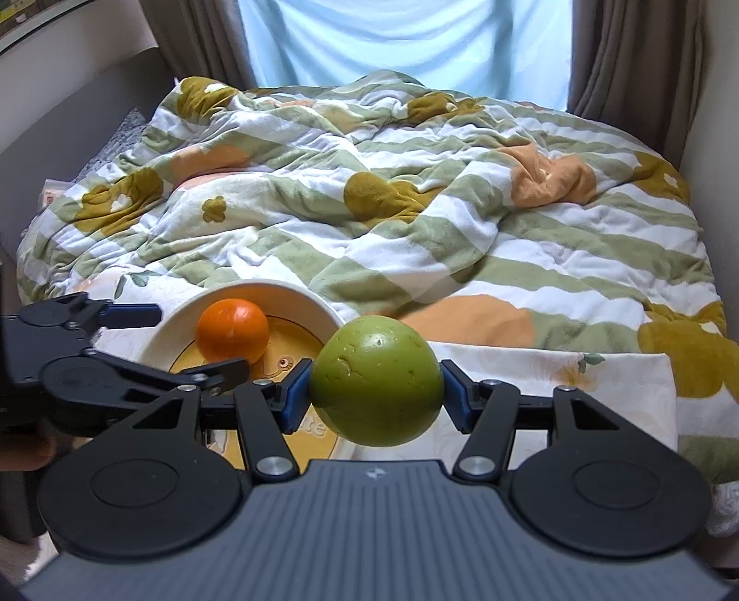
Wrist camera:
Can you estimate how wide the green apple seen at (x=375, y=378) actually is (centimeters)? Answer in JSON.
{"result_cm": 4.7}

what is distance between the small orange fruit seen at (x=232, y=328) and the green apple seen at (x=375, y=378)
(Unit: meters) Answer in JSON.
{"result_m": 0.149}

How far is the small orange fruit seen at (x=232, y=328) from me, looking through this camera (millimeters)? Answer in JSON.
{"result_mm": 220}

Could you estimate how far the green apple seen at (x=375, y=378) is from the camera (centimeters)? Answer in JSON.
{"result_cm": 10.7}

